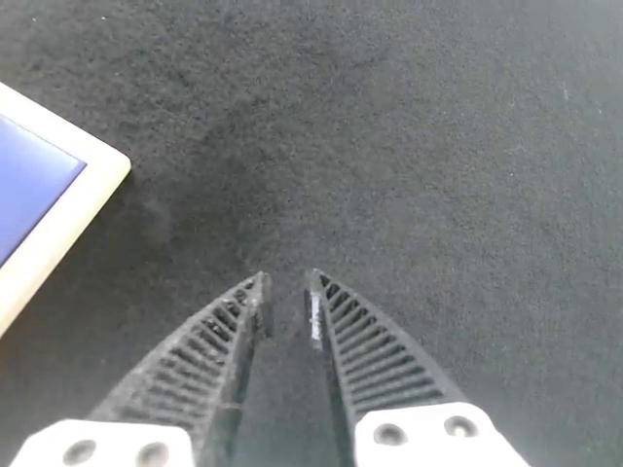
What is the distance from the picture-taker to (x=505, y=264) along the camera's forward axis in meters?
0.210

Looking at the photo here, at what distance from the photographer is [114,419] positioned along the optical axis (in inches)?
3.22

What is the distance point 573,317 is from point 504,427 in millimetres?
68

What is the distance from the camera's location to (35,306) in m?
0.144

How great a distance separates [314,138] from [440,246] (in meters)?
0.075

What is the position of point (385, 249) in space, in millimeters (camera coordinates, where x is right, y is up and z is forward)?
(35, -10, 192)

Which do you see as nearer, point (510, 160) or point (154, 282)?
point (154, 282)

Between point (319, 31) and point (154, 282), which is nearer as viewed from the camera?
point (154, 282)

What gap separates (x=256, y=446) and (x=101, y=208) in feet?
0.327

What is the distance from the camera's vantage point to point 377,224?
0.195 metres

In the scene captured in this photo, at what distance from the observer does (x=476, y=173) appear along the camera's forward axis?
0.225 meters

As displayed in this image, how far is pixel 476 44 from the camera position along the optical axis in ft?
0.855

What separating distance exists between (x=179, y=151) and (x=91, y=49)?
56 mm

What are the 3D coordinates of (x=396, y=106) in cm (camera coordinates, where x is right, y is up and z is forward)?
(4.6, 6.1, 22.4)

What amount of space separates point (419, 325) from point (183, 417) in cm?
12.3

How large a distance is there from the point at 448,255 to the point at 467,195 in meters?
0.036

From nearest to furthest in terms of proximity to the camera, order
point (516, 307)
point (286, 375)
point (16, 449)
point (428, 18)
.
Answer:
point (16, 449) → point (286, 375) → point (516, 307) → point (428, 18)

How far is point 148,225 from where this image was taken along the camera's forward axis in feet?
0.538

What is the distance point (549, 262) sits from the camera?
21.9 centimetres

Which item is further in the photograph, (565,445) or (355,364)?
(565,445)

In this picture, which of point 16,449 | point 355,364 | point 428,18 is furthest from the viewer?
point 428,18

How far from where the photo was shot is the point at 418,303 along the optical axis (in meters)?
0.188

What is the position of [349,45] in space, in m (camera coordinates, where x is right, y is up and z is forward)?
(0.022, 0.093, 0.228)
